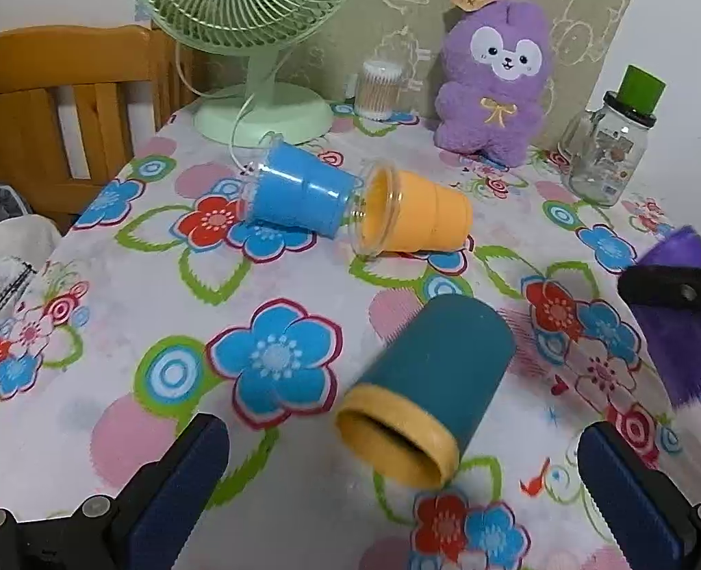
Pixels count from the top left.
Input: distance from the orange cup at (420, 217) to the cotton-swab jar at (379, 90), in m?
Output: ~0.287 metres
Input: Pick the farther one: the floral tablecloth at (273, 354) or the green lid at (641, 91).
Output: the green lid
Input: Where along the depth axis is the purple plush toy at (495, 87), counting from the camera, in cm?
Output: ~43.3 centimetres
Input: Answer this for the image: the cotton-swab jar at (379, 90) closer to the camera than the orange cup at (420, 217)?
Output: no
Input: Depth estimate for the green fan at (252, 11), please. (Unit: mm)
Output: ~313 millimetres
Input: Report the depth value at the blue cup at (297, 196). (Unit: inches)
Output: ~12.3 inches
